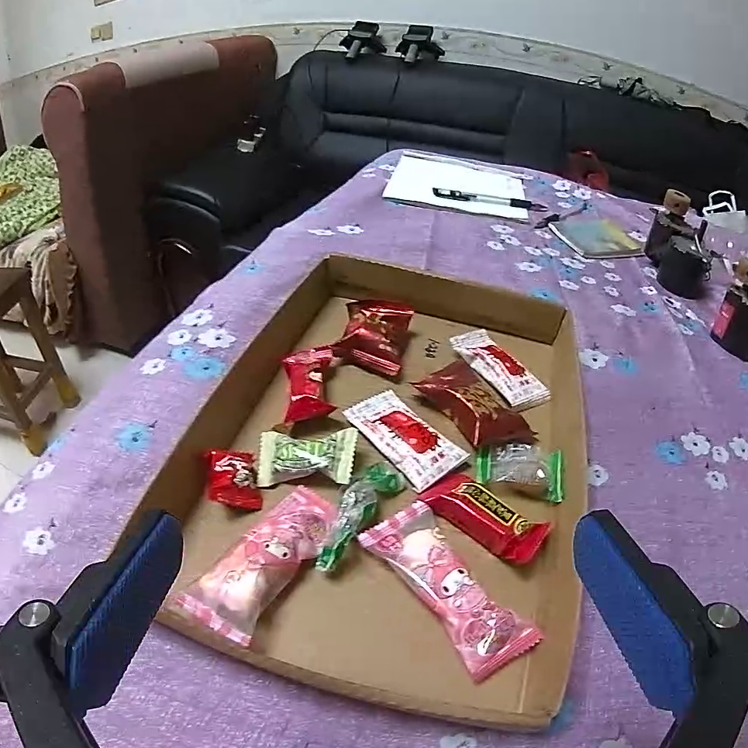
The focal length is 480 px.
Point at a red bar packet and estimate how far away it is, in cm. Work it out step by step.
Location: (456, 498)
Edges: (471, 536), (495, 495)
Apparent size = √((495 - 471)² + (536 - 495)²) = 48 px
Actual size ≈ 2.5 cm
Depth = focal length × actual size / apparent size = 480 × 2.5 / 48 = 25.0 cm
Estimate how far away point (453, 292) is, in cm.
37.3
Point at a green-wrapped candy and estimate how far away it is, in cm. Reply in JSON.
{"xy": [378, 480], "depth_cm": 24.9}
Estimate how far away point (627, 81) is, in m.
1.276
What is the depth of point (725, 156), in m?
1.167
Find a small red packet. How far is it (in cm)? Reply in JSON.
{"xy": [456, 389], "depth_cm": 29.1}
